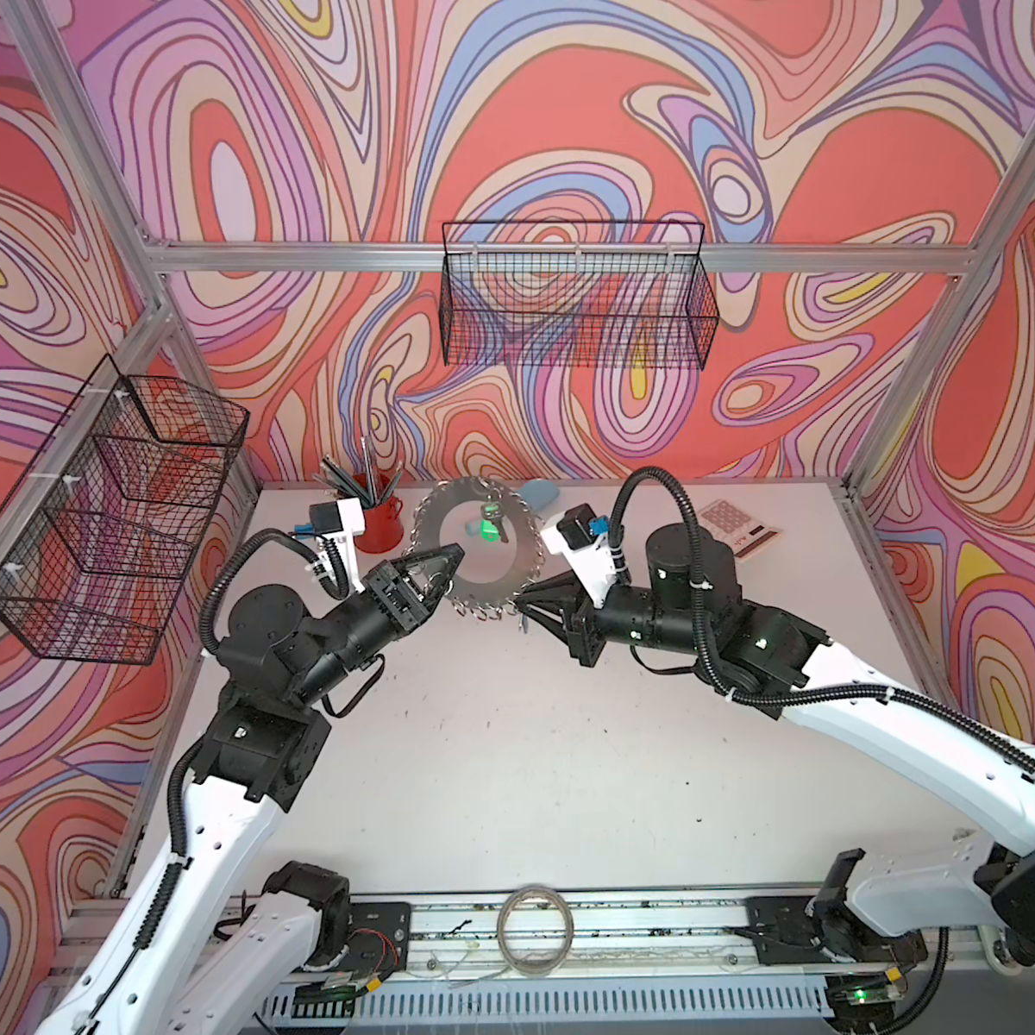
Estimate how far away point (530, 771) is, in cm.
87.9
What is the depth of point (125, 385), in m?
0.838
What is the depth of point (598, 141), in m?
0.842
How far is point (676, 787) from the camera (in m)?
0.862
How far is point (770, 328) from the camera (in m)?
1.050
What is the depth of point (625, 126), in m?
0.828
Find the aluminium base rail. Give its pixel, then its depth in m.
(385, 965), 0.719 m
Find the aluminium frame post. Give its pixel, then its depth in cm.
(54, 55), 72.9 cm
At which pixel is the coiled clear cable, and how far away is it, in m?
(523, 890), 0.761 m
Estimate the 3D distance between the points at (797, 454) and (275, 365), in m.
0.990
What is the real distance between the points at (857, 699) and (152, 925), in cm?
51.9
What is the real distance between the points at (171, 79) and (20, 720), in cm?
77.8
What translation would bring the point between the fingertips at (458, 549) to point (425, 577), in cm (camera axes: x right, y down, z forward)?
-3.0, 2.7, -1.8
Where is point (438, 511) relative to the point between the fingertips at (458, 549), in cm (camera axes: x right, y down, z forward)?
-2.2, -4.0, 1.2
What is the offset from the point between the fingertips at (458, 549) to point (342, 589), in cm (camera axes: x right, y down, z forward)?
-9.2, 3.4, -8.2
